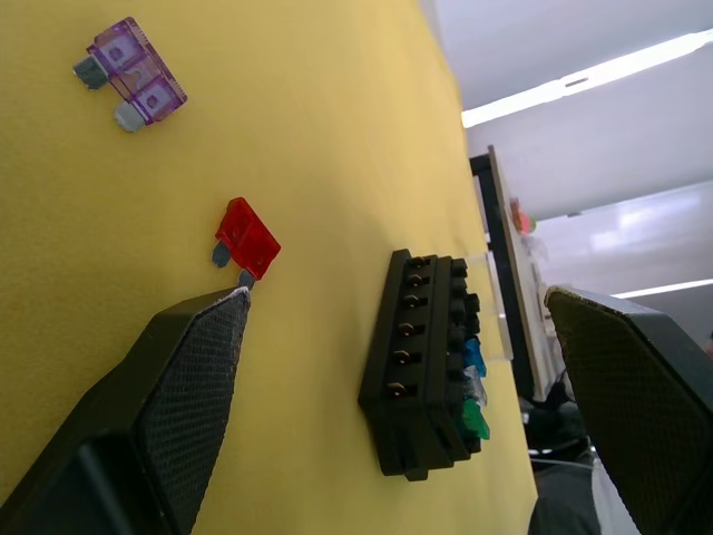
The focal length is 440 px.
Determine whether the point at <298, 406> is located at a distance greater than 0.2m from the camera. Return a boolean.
False
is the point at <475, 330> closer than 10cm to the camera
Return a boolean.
False
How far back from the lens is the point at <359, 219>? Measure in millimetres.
Approximately 190mm.
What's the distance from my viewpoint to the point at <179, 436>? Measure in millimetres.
About 64mm from the camera.
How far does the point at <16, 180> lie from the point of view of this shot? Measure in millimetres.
It's 67mm away.
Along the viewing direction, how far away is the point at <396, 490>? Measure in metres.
Close to 0.162m.
